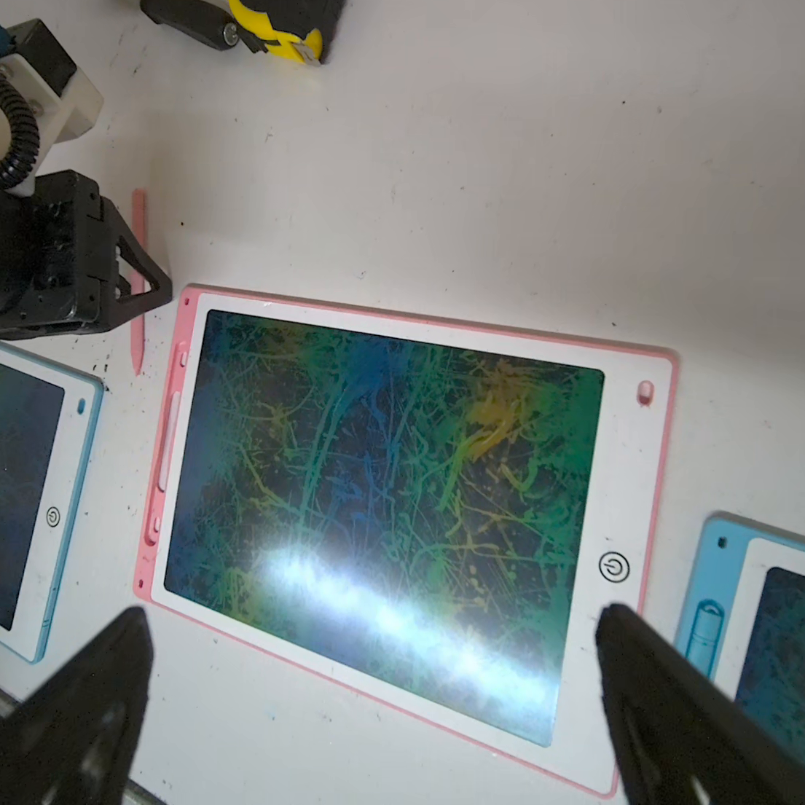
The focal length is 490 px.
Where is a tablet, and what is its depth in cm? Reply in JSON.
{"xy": [403, 493], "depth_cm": 26.0}
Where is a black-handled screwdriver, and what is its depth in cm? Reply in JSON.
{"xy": [189, 14], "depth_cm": 31.1}
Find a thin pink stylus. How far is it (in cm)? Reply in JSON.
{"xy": [140, 196], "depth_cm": 33.6}
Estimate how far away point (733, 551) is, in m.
0.211
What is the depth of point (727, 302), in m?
0.220
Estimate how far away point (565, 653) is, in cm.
23.0
